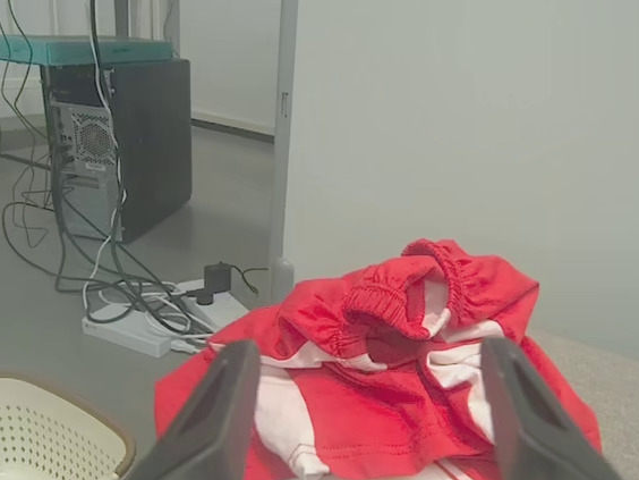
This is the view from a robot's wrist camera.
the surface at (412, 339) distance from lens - 0.296 meters
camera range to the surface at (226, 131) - 2.589 meters
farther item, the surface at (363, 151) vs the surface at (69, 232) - the surface at (69, 232)
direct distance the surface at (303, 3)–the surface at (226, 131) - 1.826 meters
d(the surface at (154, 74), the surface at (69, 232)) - 0.435 meters
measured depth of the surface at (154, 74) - 1.440 meters
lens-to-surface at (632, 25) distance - 0.642 meters
